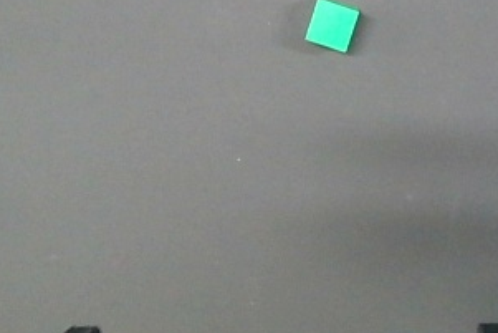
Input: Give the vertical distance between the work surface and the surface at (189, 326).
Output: 0.0 cm.
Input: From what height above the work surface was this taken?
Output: 55.8 cm.
